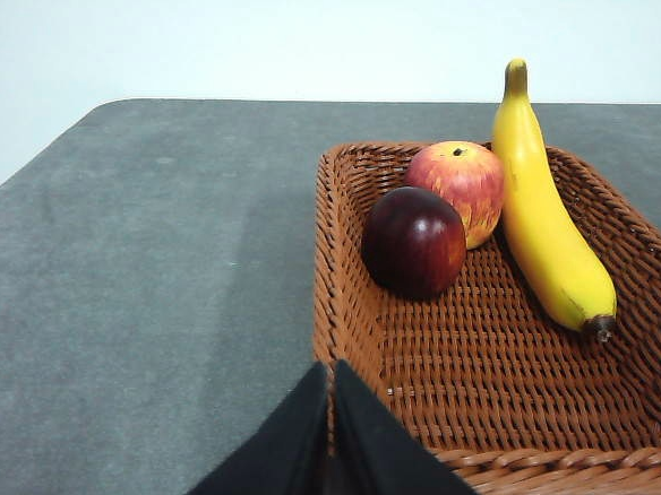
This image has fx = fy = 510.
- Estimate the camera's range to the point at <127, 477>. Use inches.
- 9.0in
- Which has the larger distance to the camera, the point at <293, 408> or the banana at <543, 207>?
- The banana at <543, 207>
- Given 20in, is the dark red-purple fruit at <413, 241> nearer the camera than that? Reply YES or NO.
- YES
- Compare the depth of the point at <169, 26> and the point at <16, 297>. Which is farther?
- The point at <169, 26>
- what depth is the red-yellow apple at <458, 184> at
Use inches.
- 13.3in
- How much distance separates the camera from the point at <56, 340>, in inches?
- 11.8in
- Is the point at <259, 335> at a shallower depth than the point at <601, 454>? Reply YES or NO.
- NO
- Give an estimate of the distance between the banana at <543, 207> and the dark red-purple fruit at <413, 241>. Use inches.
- 4.1in
